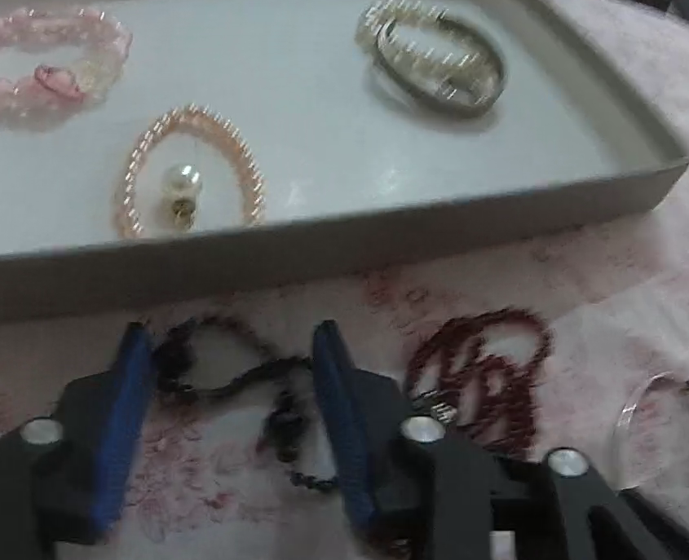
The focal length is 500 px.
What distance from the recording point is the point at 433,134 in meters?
0.202

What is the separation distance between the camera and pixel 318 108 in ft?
0.633

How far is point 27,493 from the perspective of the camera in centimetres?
5.8

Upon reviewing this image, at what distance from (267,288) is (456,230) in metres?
0.059

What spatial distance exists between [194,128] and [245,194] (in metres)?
0.035

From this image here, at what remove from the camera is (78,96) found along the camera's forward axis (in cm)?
16.1

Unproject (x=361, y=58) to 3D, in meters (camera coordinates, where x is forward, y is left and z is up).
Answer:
(0.220, -0.011, 0.103)

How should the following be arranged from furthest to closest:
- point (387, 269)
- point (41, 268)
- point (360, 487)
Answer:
point (387, 269) > point (41, 268) > point (360, 487)

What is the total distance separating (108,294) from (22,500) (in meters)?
0.072

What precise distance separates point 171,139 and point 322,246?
7.7cm

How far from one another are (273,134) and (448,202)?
0.260ft

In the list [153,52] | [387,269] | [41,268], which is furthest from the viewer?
[153,52]

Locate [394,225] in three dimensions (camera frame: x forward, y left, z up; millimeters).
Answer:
(135, -14, 14)

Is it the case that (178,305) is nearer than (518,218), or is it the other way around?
(178,305)

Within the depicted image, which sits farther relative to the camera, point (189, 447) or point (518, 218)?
point (518, 218)

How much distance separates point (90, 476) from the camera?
6.7 cm

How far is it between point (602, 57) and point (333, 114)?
161mm

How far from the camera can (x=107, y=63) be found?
17.3cm

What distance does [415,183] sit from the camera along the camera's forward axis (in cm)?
18.3

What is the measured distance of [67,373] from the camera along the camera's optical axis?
4.61 inches

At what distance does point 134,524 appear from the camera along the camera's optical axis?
4.07 inches

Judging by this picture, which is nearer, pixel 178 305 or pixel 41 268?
pixel 41 268

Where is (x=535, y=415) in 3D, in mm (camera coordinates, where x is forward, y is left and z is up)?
(143, -60, -42)
